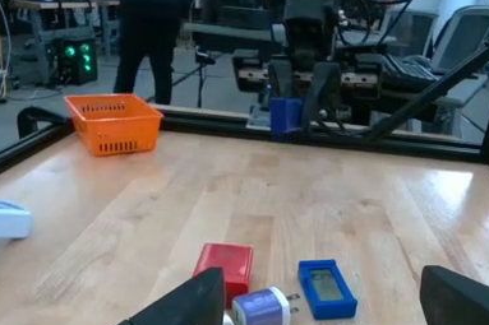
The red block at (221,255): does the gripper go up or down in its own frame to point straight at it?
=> Down.
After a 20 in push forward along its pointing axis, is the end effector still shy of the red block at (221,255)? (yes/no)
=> No.
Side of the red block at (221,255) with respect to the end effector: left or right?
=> Left.
